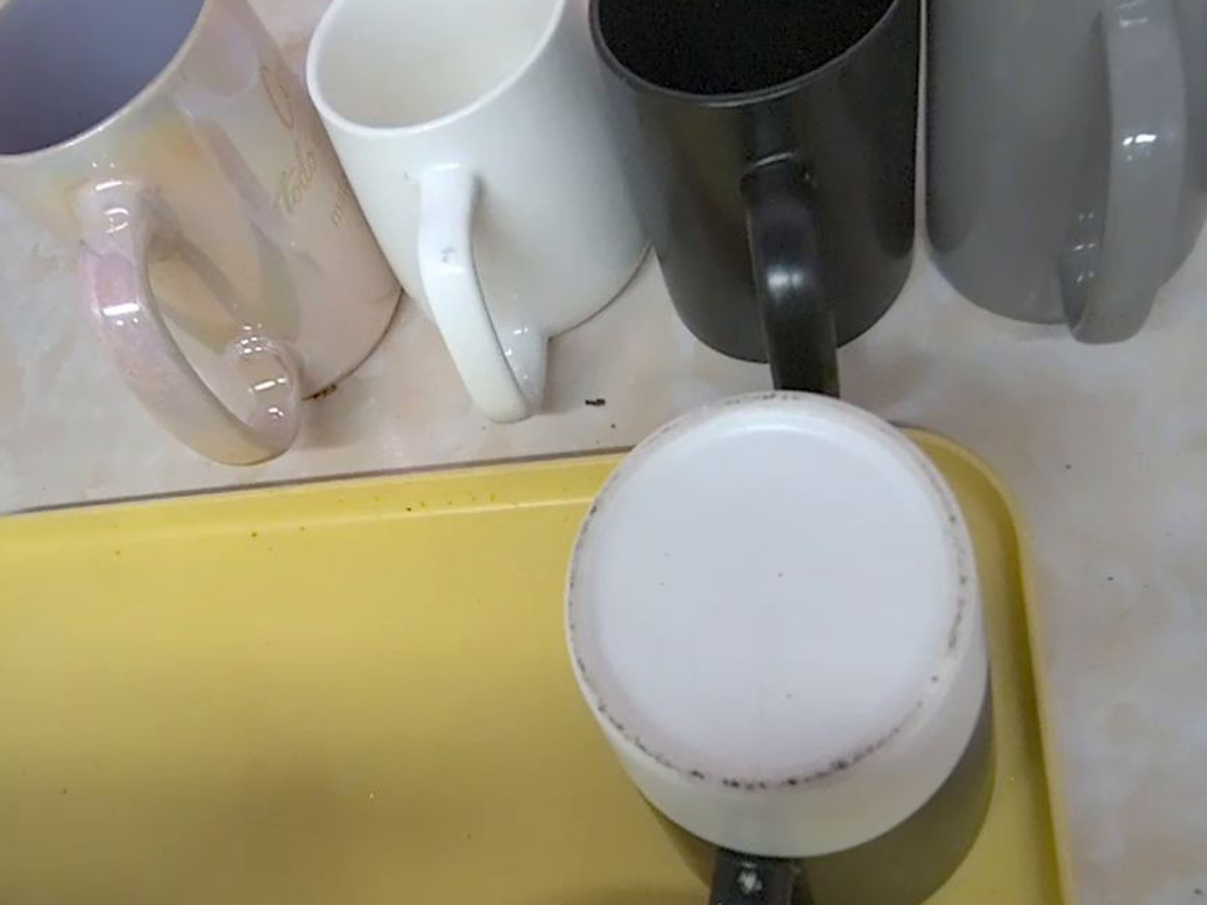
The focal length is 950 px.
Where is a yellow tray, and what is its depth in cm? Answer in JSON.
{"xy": [233, 819], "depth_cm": 28.3}
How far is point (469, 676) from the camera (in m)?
0.280
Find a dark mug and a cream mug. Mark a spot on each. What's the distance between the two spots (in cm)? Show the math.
Dark mug: at (752, 10), depth ≈ 27.0 cm
Cream mug: at (261, 234), depth ≈ 28.5 cm
Offset across the image ≈ 15.5 cm
Depth offset = 28.5 − 27.0 = 1.5 cm
Straight-line distance = √(offset across the image² + depth offset²) = √(15.5² + 1.5²) = 15.6 cm
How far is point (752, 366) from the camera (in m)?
0.301
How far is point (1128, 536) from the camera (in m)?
0.248
